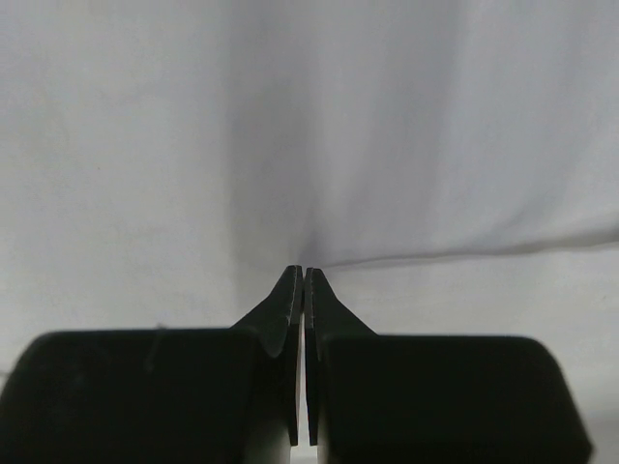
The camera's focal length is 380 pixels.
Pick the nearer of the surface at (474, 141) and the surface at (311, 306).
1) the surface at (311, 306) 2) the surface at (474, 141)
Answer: 1)
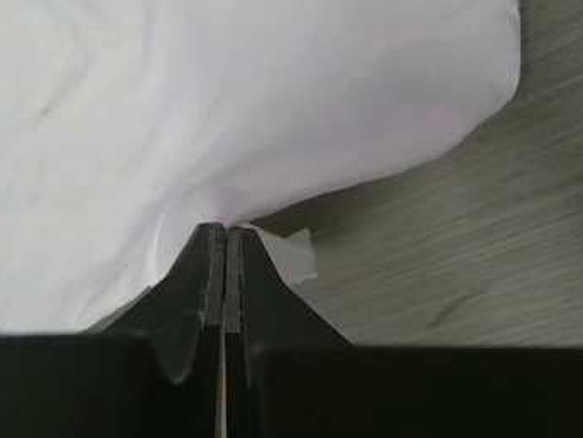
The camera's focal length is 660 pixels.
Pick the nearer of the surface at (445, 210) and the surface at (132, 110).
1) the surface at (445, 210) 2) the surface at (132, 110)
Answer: 1)
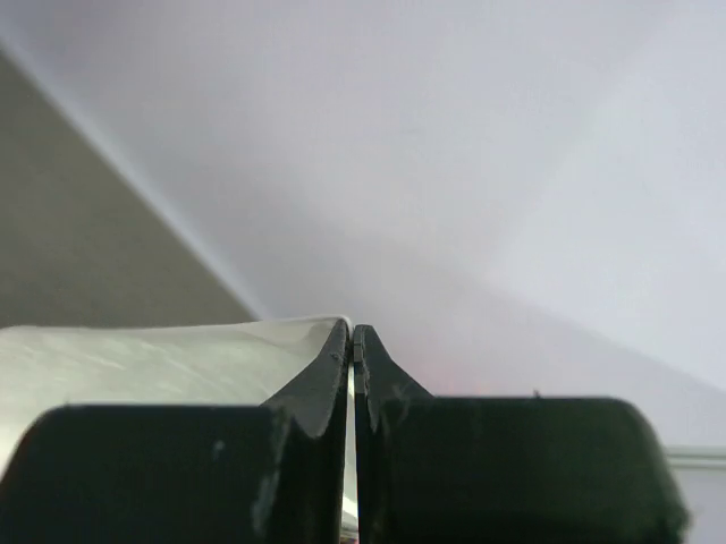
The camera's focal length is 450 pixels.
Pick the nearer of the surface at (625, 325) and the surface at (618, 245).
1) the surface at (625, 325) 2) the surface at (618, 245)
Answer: 2)
